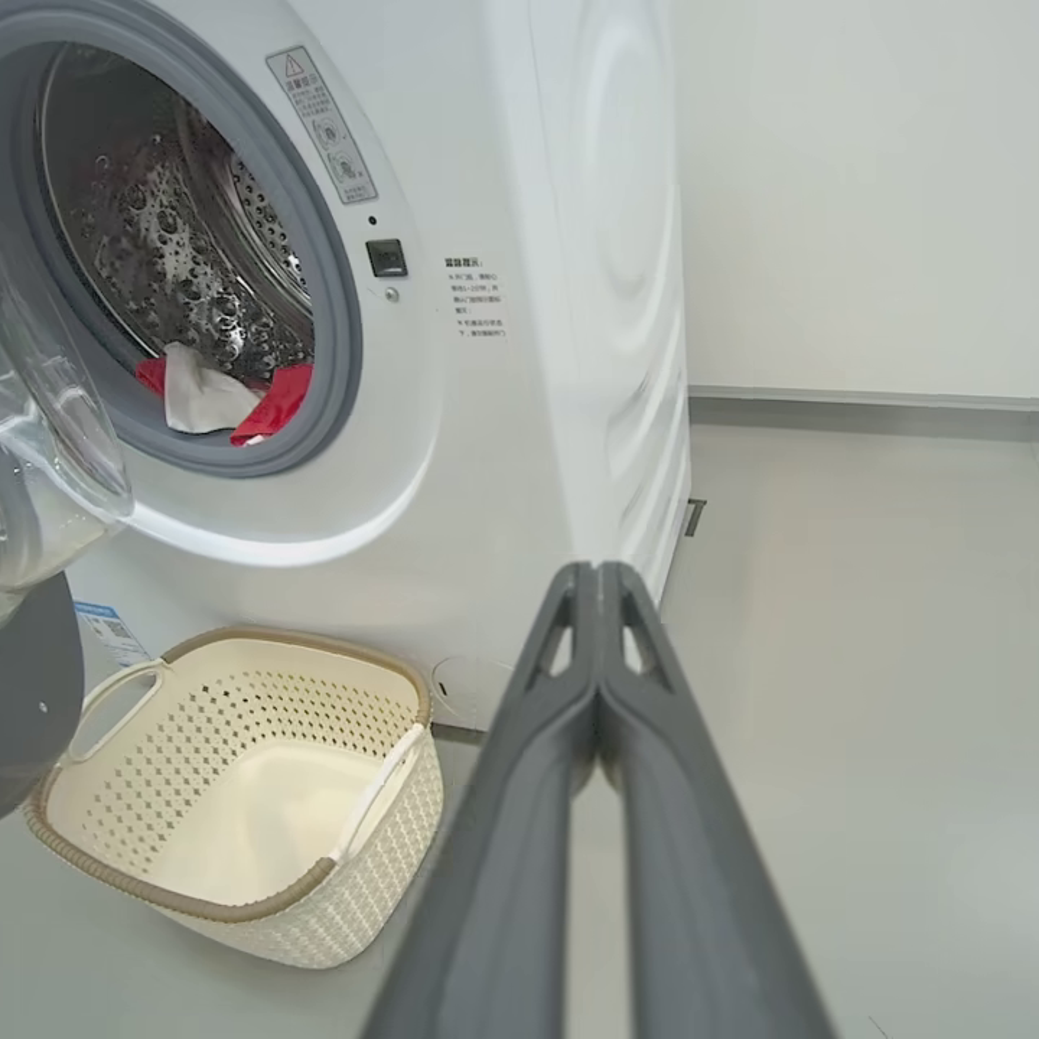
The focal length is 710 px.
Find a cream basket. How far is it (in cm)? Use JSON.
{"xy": [339, 895], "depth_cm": 50.3}
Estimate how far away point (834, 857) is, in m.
0.572
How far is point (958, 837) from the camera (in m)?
0.570
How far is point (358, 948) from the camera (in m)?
0.559
